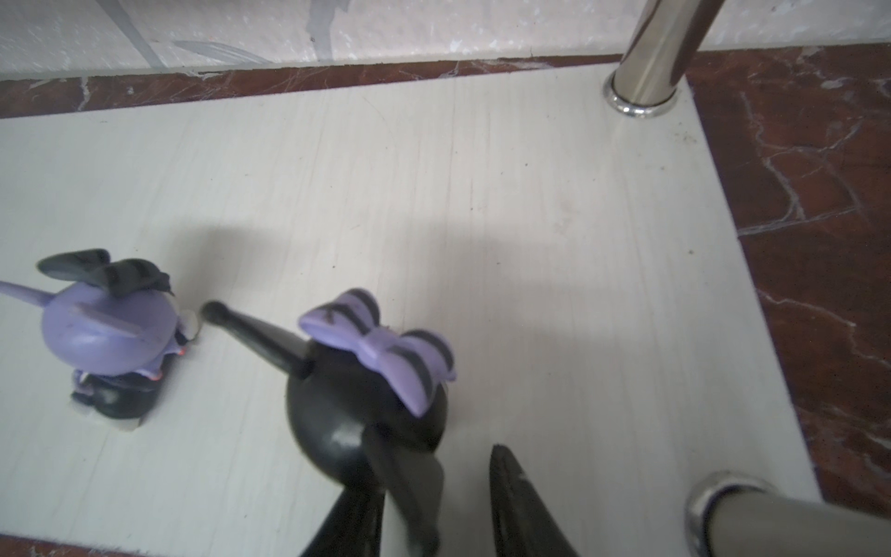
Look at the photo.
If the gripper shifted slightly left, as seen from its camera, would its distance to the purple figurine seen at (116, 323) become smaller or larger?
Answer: smaller
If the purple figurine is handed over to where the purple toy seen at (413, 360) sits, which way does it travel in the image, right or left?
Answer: right
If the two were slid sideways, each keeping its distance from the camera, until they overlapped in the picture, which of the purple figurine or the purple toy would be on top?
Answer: the purple toy
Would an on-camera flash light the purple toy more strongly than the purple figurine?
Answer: yes
